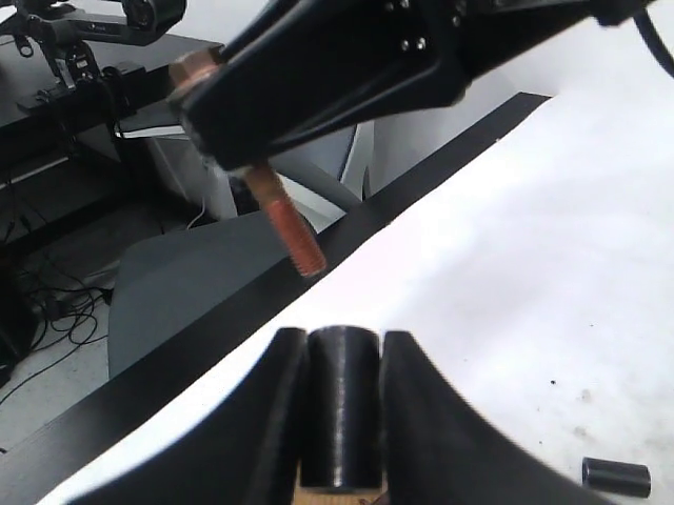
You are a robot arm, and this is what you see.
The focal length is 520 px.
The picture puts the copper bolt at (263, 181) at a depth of 14.8 centimeters.
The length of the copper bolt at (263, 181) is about 4.0 centimeters.
